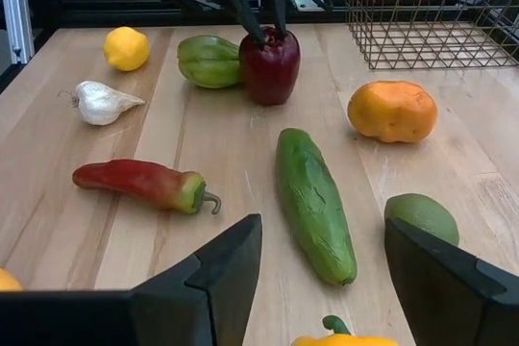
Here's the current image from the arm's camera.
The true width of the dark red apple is 0.06 m.
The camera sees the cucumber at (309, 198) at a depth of 0.24 m.
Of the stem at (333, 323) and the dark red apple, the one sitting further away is the dark red apple.
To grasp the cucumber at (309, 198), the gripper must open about 0.05 m.
